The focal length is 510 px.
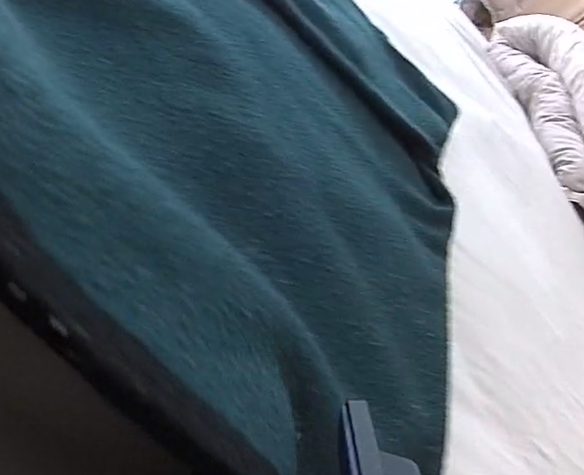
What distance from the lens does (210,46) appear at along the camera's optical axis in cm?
22.7

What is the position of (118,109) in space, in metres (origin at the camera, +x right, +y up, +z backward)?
(-0.060, 0.045, -0.167)

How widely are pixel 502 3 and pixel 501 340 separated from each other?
7.103 feet

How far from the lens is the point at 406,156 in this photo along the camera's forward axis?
34.2cm

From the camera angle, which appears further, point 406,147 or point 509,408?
point 406,147

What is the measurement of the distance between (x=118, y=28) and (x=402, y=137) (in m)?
0.226

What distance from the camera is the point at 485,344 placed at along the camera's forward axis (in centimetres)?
29.5

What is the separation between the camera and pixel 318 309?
0.186 meters

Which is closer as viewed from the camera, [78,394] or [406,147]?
[78,394]

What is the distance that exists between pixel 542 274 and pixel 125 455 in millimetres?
484

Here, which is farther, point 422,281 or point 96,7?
point 422,281

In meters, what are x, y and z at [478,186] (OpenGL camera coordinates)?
(0.181, 0.052, -0.472)

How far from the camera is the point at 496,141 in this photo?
67.1 centimetres

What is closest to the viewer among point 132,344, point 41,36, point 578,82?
point 132,344

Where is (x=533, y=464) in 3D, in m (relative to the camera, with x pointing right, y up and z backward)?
(0.148, -0.137, -0.264)

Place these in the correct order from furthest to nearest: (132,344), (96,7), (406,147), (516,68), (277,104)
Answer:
(516,68)
(406,147)
(277,104)
(96,7)
(132,344)

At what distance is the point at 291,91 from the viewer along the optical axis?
0.865 feet

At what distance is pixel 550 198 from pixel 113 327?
840mm

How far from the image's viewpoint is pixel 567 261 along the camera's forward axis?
2.091 feet

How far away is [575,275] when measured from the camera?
631 mm

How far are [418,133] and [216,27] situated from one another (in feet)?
0.596

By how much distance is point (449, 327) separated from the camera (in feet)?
0.829

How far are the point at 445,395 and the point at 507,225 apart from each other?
12.38 inches
